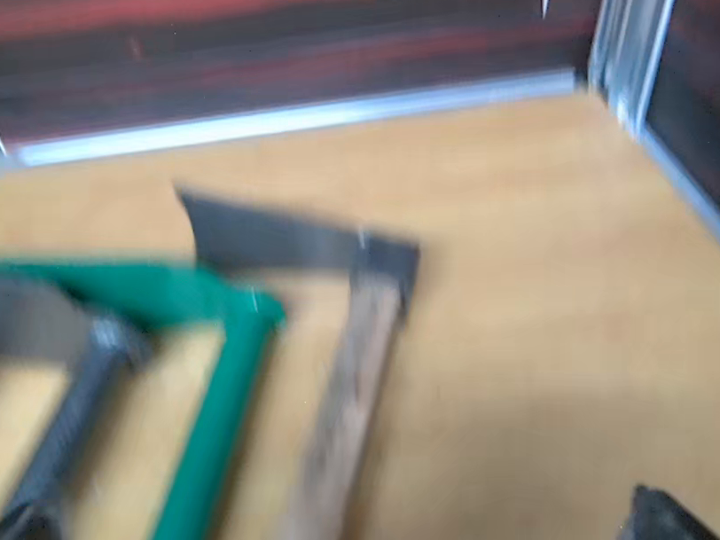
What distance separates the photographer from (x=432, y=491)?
0.846 feet

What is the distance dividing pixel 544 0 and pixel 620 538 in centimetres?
34.7

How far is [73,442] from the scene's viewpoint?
24.9 cm

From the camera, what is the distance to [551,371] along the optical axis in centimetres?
29.2

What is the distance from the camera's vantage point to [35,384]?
30.3cm

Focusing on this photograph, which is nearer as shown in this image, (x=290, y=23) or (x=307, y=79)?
(x=290, y=23)

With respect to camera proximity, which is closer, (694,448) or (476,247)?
(694,448)

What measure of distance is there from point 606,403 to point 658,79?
0.28m

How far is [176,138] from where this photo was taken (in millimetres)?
443

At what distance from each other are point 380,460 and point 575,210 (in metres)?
0.19

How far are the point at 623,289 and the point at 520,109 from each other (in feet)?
0.54

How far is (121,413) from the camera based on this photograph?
0.29 metres

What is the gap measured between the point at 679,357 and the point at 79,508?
0.905ft

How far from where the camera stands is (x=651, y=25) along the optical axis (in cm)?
42.3

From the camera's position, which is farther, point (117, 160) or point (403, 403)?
point (117, 160)

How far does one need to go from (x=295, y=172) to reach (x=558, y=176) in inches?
6.75

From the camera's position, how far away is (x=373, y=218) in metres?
0.37

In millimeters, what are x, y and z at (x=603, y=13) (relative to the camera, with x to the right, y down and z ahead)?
(184, -183, 444)

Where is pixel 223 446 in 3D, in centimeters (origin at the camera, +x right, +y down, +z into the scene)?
(-5.6, 6.6, 25.1)

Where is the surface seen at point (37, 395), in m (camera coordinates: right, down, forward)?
(-0.161, 0.057, 0.298)

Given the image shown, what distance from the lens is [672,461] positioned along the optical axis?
26.2 cm

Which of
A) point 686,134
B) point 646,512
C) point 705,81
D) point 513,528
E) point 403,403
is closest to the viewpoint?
point 646,512

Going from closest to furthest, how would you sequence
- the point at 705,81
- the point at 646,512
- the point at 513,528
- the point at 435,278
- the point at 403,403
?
the point at 646,512 → the point at 513,528 → the point at 403,403 → the point at 435,278 → the point at 705,81
